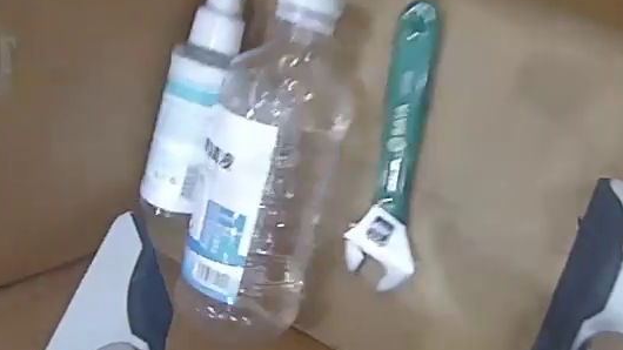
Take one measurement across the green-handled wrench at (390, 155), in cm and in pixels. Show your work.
True span ≈ 13.3 cm
Edges: (378, 262), (407, 7)
Span in pixels = √((407 - 378)² + (262 - 7)²) = 257 px
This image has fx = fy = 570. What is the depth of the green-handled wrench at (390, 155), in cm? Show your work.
Distance = focal length · true span / span in pixels = 570 · 13.3 / 257 = 29.5 cm
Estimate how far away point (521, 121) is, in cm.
27.5
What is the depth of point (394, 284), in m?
0.310
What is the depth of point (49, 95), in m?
0.241
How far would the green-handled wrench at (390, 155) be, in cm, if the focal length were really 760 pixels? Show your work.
Distance = focal length · true span / span in pixels = 760 · 13.3 / 257 = 39.3 cm
